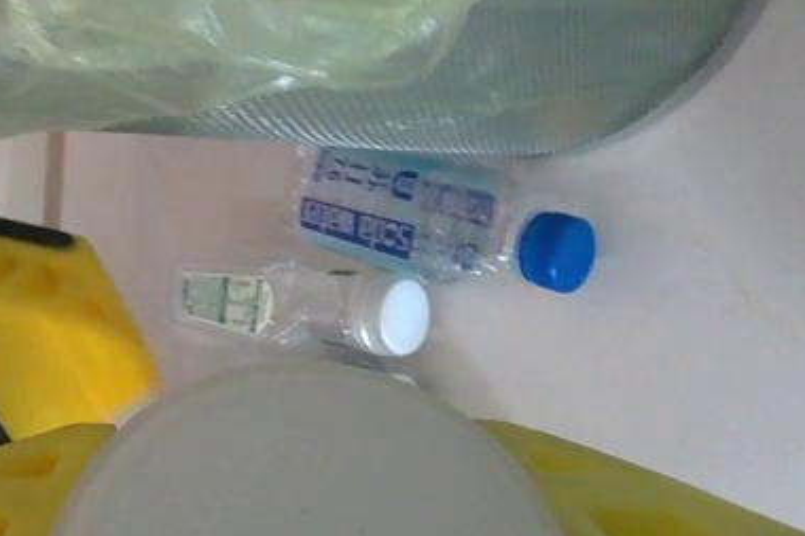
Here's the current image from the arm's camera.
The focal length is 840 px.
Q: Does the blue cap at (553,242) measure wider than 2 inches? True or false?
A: false
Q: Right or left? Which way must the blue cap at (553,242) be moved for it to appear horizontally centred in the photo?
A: left
